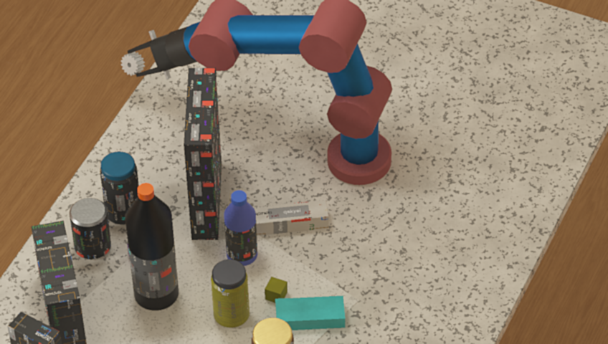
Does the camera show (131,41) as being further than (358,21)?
Yes

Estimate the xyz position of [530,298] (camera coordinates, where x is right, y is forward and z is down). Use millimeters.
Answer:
(535, 5201, 299)

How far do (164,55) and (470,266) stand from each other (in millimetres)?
754

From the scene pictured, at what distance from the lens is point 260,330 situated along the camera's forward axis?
4.09 m

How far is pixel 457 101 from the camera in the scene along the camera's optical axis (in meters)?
4.63

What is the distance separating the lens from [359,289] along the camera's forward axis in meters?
4.30

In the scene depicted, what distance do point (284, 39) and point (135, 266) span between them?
52.9 cm

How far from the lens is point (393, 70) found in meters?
4.69

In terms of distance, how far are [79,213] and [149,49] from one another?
59.83 inches

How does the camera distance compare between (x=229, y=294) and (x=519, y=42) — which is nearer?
(x=229, y=294)

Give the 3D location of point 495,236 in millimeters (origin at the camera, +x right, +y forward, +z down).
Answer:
(382, 4384, 129)

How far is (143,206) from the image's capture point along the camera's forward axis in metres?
4.08

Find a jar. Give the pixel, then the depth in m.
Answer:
(230, 293), 4.154 m

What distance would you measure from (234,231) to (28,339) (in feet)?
1.58

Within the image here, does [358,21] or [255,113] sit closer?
[358,21]

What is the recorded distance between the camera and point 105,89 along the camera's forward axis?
18.600 ft

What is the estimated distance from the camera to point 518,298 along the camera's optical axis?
4.28 meters

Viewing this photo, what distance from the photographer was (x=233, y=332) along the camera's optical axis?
13.890 feet
